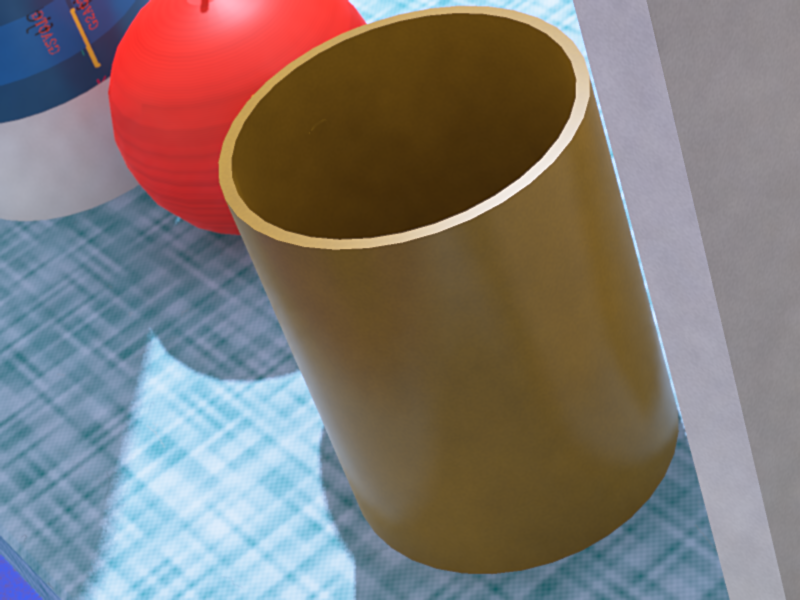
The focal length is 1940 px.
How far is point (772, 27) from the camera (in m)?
0.341
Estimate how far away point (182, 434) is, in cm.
53.7
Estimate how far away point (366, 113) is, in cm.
47.5
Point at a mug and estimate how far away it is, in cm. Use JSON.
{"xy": [471, 319], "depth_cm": 41.4}
